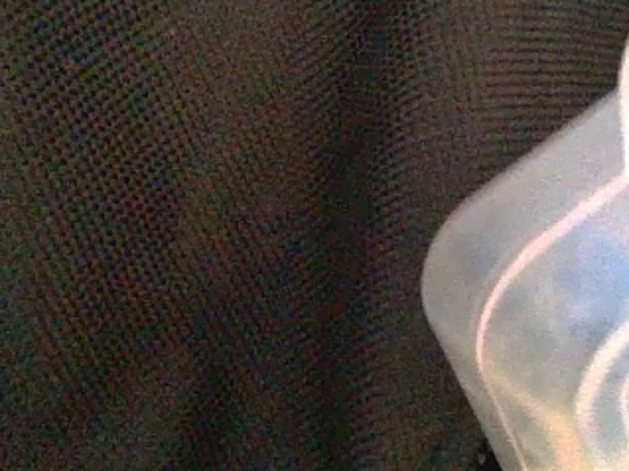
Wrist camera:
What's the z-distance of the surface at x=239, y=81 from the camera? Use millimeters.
About 97 millimeters

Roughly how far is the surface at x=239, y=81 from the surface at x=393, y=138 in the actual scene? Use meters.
About 0.020 meters

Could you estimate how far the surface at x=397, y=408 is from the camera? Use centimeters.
About 8.3 centimeters

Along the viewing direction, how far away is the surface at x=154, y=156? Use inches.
About 3.6 inches

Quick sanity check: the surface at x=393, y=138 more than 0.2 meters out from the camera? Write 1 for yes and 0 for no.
0

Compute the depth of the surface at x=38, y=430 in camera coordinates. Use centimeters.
About 9.2 centimeters

